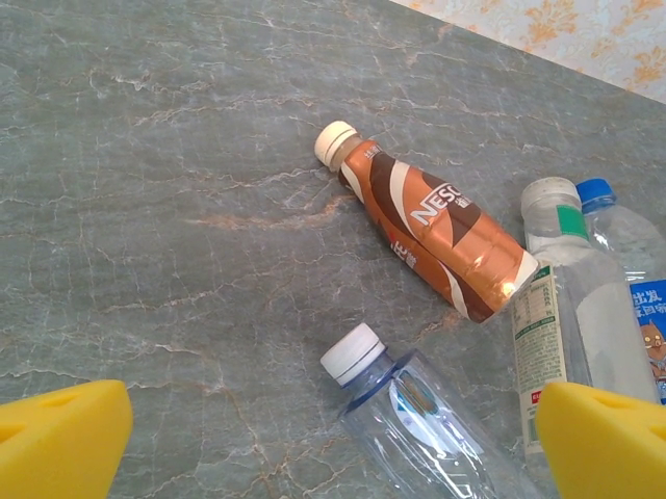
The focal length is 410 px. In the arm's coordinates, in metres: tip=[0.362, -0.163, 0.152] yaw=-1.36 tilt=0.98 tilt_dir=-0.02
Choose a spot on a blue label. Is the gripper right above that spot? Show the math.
Blue label: at (648, 295)
Going straight down, the gripper lands at: (247, 438)
Offset right in the image ≈ 0.252 m
Offset up in the image ≈ 0.088 m
Image right, in the arm's axes = (cos(yaw), sin(yaw)) = (cos(-1.36), sin(-1.36)) = (0.209, -0.978)
Image up, in the arm's axes = (-sin(yaw), cos(yaw)) = (0.978, 0.209)
Move = offset right · image right + offset up · image up = 0.252 · (0.209, -0.978) + 0.088 · (0.978, 0.209) = (0.139, -0.228) m
Goal = tip + move = (0.362, -0.163) + (0.139, -0.228) = (0.501, -0.391) m
Distance to move = √(0.139² + (-0.228)²) = 0.267 m
Lined up (within 0.02 m)? 0.267 ≥ 0.02, so no
